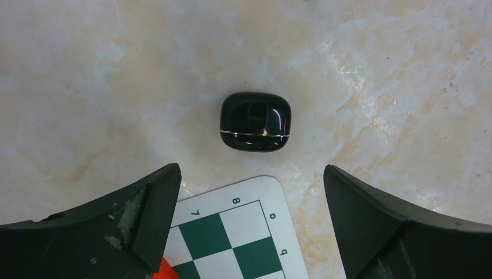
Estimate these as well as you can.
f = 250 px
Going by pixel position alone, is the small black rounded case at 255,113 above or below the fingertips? above
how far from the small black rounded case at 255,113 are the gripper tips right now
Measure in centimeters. 5.0
